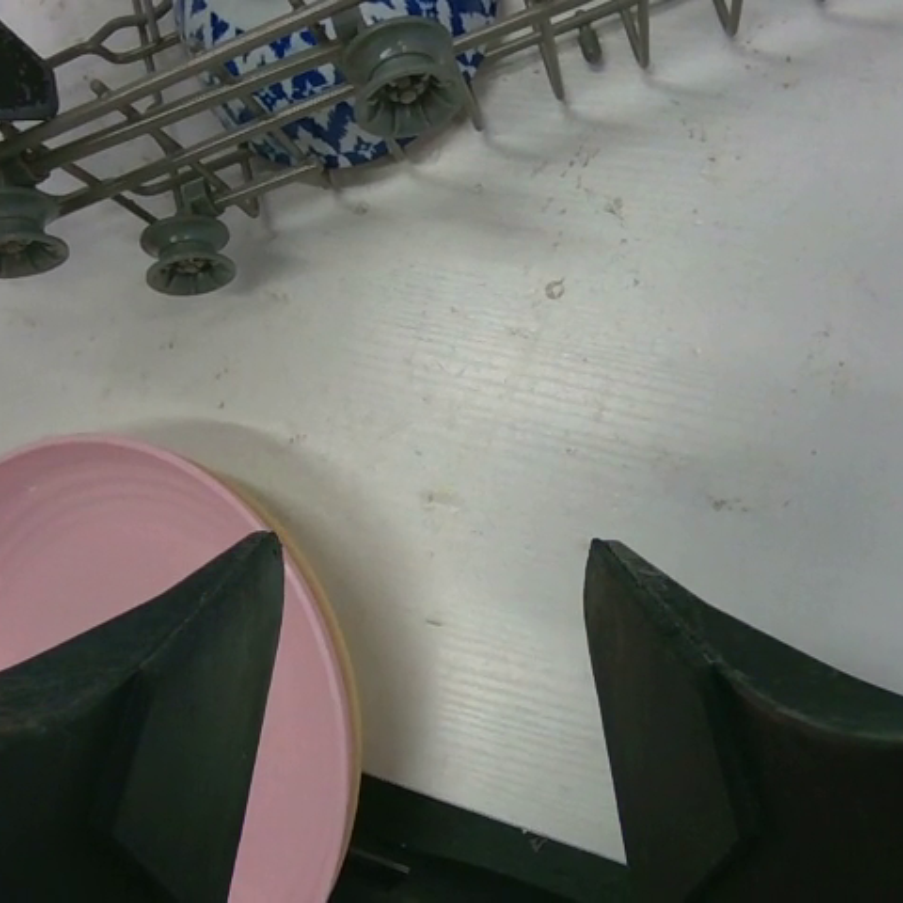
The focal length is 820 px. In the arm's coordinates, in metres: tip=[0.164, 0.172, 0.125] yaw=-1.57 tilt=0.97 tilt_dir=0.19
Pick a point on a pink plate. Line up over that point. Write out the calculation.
Pink plate: at (91, 518)
Where the gripper would land: (535, 533)
Gap right in the picture ≈ -0.158 m
Gap up in the picture ≈ 0.004 m
Picture right, in the arm's axes = (cos(yaw), sin(yaw)) = (cos(-1.57), sin(-1.57)) = (0.001, -1.000)
Picture up, in the arm's axes = (-sin(yaw), cos(yaw)) = (1.000, 0.001)
Move = gap right * picture right + gap up * picture up = -0.158 * (0.001, -1.000) + 0.004 * (1.000, 0.001) = (0.004, 0.158) m
New position = tip + move = (0.164, 0.172) + (0.004, 0.158) = (0.168, 0.330) m
Length of the move = sqrt(0.004^2 + 0.158^2) = 0.158 m
Lined up to begin with (within 0.02 m)? 0.158 >= 0.02, so no
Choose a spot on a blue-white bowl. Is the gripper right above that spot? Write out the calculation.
Blue-white bowl: at (328, 136)
Where the gripper would land: (535, 533)
Gap right in the picture ≈ -0.066 m
Gap up in the picture ≈ 0.132 m
Picture right, in the arm's axes = (cos(yaw), sin(yaw)) = (cos(-1.57), sin(-1.57)) = (0.001, -1.000)
Picture up, in the arm's axes = (-sin(yaw), cos(yaw)) = (1.000, 0.001)
Move = gap right * picture right + gap up * picture up = -0.066 * (0.001, -1.000) + 0.132 * (1.000, 0.001) = (0.132, 0.066) m
New position = tip + move = (0.164, 0.172) + (0.132, 0.066) = (0.296, 0.238) m
Length of the move = sqrt(0.132^2 + 0.066^2) = 0.148 m
Lined up (within 0.02 m)? 0.148 >= 0.02, so no
